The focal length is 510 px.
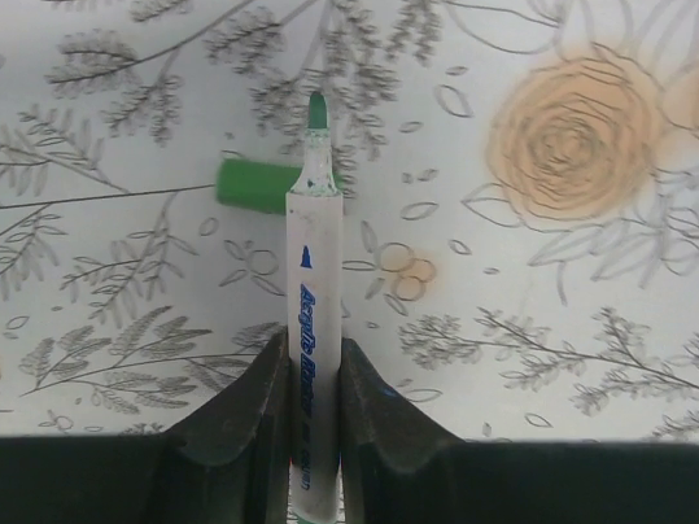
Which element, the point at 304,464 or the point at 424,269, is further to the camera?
the point at 424,269

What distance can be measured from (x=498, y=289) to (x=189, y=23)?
0.341 feet

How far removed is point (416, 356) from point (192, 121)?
0.09 meters

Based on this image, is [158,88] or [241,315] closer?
[158,88]

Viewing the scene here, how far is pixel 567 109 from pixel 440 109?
0.03 meters

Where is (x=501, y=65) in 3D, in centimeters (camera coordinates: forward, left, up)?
(12.2, -3.5, 4.5)

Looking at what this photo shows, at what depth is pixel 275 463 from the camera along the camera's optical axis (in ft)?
0.27

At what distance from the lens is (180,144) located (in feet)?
0.43

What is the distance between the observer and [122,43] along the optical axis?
0.12 m

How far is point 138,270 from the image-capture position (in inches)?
5.76

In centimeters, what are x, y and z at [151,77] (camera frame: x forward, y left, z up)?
(12.7, 5.0, 4.7)

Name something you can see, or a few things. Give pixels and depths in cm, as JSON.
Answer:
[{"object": "white pen", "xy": [310, 321], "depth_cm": 11.1}, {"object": "green cap", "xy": [253, 184], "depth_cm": 12.9}]

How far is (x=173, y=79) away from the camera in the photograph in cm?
12.7

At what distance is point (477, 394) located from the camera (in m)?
0.15

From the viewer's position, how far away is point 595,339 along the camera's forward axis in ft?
0.47

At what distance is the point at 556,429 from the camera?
15.6 cm

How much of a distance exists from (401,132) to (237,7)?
0.05m
